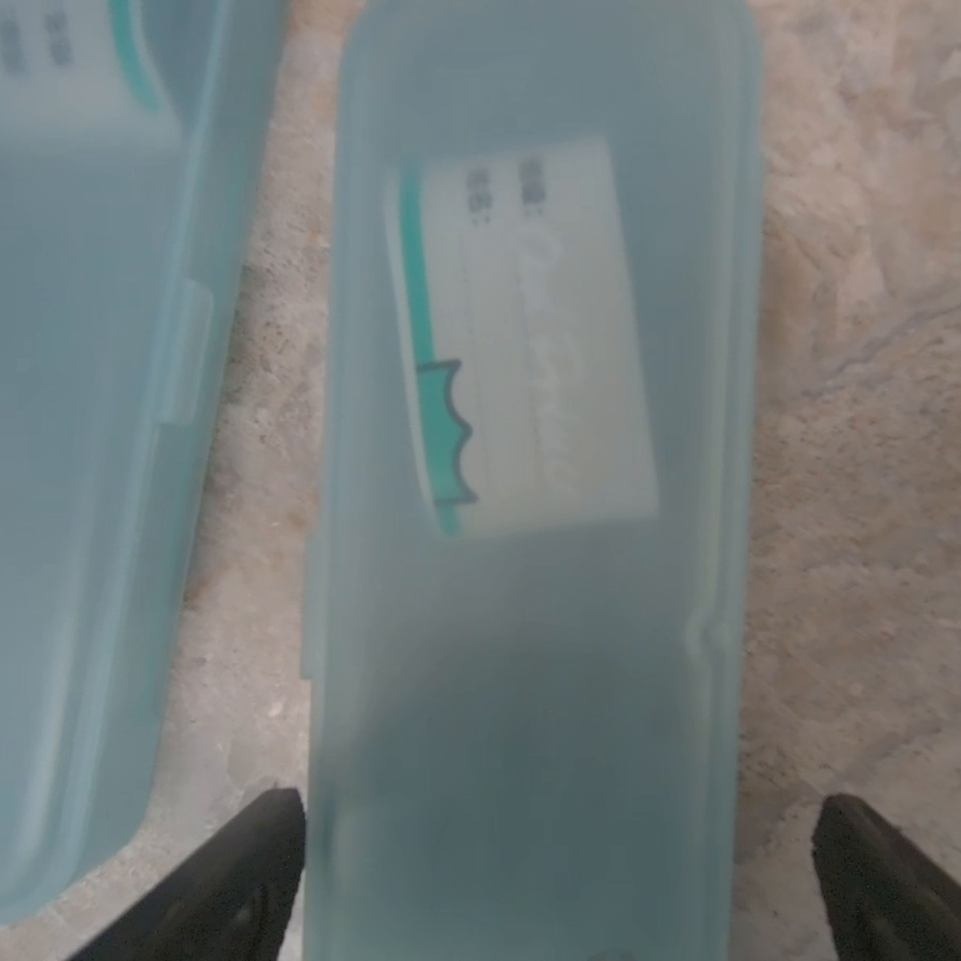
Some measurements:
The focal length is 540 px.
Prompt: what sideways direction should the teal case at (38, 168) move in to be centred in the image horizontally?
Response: right

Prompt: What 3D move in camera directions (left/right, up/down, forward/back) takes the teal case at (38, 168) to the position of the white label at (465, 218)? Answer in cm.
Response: 8.3 centimeters right, 1.2 centimeters down, 0.6 centimeters back

